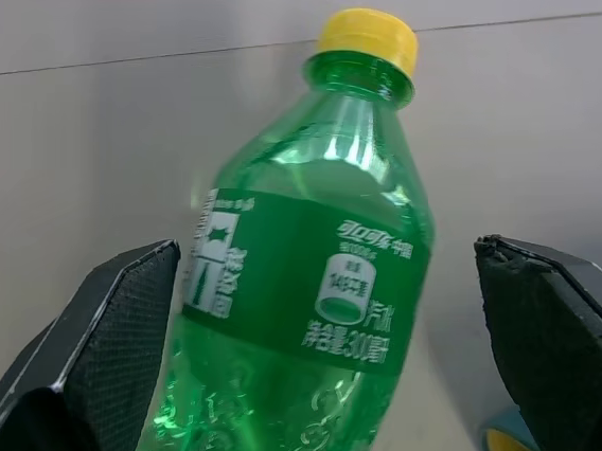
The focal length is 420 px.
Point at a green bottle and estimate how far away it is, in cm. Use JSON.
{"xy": [304, 294], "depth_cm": 8.7}
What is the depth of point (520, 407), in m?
0.077
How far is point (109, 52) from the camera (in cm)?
15.5
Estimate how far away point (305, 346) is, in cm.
8.7
